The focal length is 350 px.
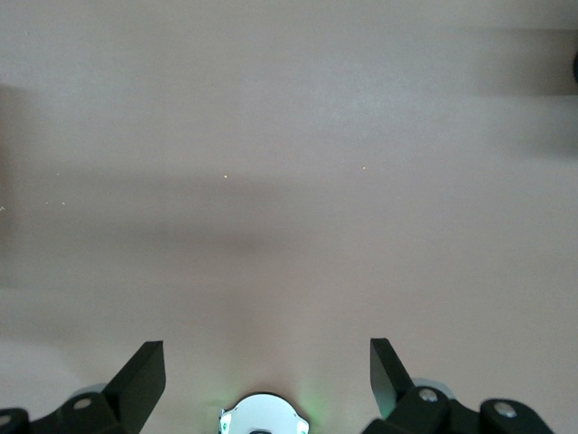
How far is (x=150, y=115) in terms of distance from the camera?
0.610m

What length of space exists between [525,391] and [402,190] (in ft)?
1.632

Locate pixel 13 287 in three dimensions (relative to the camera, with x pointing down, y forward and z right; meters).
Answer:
(0.141, 0.703, -0.563)

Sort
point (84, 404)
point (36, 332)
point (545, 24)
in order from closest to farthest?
point (84, 404)
point (545, 24)
point (36, 332)

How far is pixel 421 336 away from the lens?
0.688 meters

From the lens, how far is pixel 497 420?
0.091 m

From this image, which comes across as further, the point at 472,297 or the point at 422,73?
the point at 472,297

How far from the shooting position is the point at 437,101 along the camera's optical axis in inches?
22.98

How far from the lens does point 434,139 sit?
59.8cm

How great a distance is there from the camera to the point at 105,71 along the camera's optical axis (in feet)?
1.953

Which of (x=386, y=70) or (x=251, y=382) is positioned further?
(x=251, y=382)

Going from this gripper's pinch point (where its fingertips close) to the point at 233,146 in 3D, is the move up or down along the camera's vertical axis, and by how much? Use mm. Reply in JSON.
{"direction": "up", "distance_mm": 186}

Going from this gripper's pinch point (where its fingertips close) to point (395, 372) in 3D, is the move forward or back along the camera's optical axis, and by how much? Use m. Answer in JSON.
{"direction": "back", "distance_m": 0.044}

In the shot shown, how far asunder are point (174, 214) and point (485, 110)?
22.64 inches

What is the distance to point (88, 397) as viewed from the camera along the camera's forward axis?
105mm

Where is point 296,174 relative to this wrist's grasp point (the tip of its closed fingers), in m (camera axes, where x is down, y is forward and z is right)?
(-0.139, 0.459, 0.020)

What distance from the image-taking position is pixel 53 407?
0.770 metres

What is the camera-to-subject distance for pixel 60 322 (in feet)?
2.355

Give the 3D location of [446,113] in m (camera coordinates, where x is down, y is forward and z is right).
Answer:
(-0.177, 0.587, 0.263)

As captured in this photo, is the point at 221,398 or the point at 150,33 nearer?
the point at 150,33

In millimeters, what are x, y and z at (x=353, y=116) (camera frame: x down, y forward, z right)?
(-174, 595, 106)

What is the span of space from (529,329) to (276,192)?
0.558 meters

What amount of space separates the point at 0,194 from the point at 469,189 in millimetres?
868

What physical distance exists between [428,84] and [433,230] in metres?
0.253

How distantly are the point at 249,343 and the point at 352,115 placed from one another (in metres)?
0.482

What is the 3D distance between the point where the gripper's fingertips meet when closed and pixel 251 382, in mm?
638

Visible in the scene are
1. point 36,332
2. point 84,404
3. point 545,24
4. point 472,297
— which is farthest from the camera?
point 36,332
